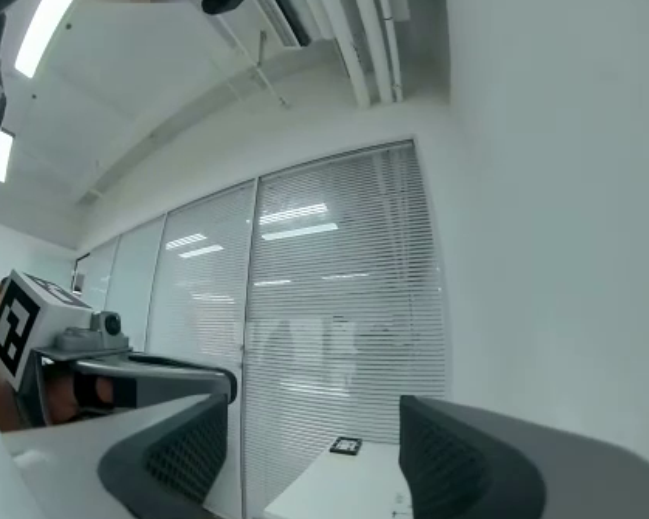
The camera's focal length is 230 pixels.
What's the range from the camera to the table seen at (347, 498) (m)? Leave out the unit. 0.52
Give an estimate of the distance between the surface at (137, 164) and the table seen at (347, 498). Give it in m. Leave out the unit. 4.24
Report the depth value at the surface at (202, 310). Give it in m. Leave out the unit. 1.54
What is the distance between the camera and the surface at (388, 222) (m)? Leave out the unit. 1.29
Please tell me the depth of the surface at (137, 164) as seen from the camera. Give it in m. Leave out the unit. 2.81
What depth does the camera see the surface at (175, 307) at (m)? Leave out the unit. 1.66
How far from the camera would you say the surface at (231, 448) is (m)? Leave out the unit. 1.15
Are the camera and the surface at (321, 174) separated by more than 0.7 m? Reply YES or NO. YES.
